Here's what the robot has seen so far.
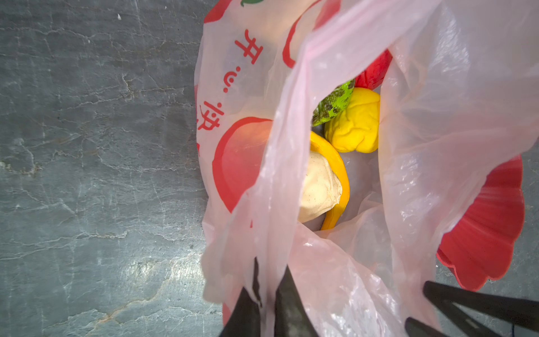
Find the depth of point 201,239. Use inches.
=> ~7.5 inches
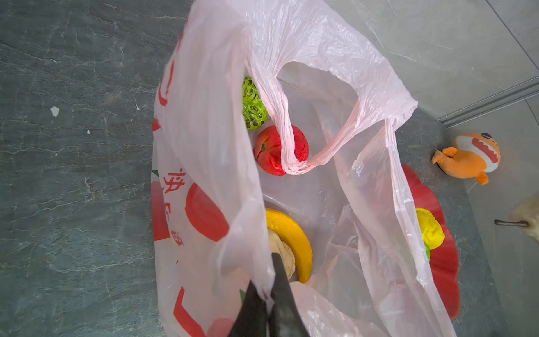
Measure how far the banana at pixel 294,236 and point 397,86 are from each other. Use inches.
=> ~7.4 inches
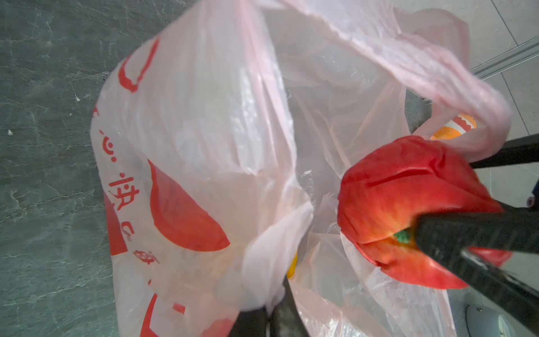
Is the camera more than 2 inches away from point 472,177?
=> yes
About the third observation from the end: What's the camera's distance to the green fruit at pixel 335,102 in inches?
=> ~7.4 inches
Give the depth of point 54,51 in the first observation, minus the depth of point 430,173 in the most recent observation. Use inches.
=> 2.8 inches
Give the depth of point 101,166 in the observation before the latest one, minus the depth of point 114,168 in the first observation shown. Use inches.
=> 1.2 inches
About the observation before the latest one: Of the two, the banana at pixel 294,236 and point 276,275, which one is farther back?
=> the banana at pixel 294,236
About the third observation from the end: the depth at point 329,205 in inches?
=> ~6.8 inches
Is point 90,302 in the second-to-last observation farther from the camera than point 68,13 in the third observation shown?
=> no
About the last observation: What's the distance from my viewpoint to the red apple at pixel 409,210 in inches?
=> ~3.2 inches
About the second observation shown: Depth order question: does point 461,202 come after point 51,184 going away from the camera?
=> yes
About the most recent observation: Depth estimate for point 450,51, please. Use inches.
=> ~2.7 inches
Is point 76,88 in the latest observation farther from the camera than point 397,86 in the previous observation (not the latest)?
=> yes
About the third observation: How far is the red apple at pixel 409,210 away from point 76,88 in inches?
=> ~11.4 inches
